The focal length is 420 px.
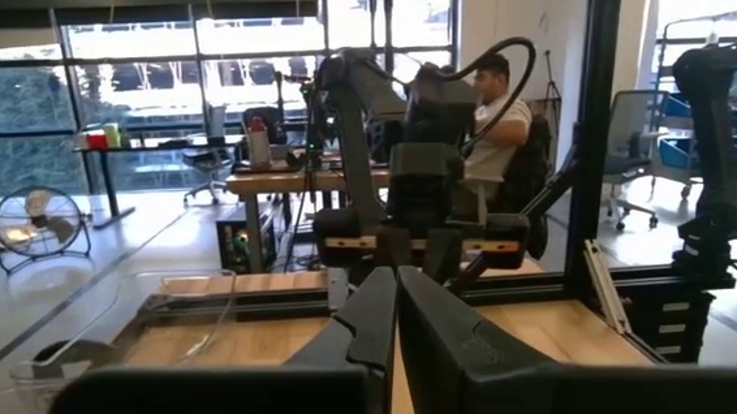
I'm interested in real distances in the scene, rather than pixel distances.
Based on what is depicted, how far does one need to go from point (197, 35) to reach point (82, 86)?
1316mm

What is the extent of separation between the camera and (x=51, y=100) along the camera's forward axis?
4270 mm

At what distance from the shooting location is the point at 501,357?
0.061 m

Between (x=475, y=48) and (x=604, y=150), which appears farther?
(x=475, y=48)

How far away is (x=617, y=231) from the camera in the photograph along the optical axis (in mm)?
3465

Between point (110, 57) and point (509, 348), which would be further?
point (110, 57)

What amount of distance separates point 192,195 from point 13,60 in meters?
2.200

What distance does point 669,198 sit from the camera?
3.814 meters

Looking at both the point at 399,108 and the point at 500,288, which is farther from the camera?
the point at 500,288

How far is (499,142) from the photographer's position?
6.804 feet

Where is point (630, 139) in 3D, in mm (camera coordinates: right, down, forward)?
(2167, -553, 3518)

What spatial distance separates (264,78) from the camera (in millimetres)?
4410

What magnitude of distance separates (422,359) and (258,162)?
2103 mm

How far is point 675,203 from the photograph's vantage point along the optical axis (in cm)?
379.0

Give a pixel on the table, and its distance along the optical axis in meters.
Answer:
(280, 182), 1.884 meters

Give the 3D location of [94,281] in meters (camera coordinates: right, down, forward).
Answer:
(-1.894, 0.518, 2.838)

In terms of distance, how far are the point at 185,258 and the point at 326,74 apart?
9.692ft

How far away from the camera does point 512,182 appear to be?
217.0cm
